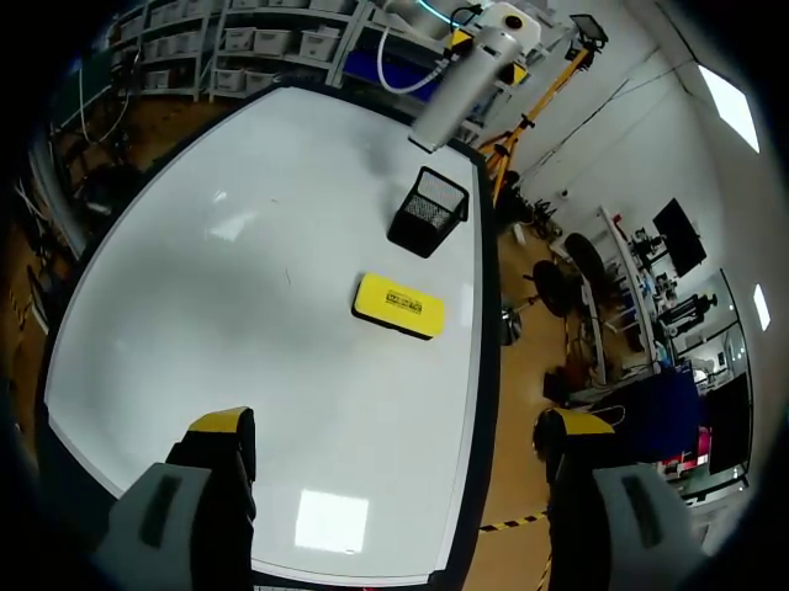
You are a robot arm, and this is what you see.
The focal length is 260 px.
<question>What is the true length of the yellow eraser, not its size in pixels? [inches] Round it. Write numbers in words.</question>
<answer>Four inches</answer>
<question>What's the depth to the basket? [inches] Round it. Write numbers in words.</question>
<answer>Twelve inches</answer>
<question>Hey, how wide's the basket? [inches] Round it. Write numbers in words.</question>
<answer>Three inches</answer>
